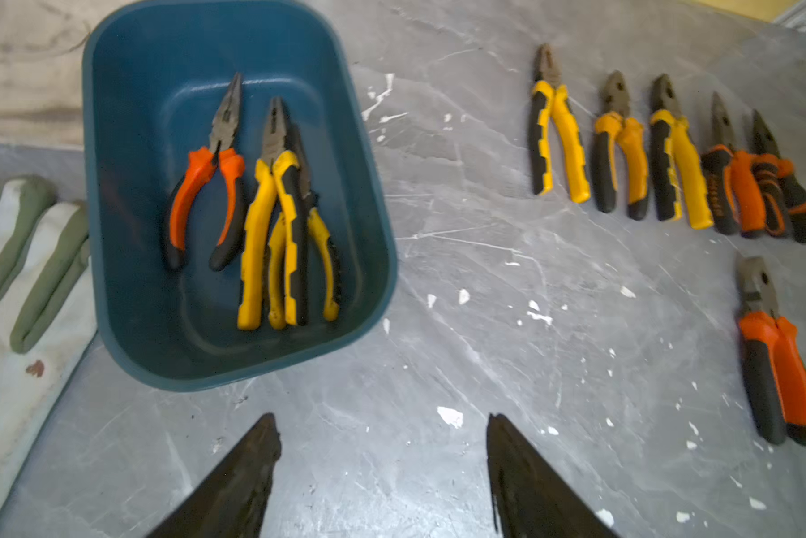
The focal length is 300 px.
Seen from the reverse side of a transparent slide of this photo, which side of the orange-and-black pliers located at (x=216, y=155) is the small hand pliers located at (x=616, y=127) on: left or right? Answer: left
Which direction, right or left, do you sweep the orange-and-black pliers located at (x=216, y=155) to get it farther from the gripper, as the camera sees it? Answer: left
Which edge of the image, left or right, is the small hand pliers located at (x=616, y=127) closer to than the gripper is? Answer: right
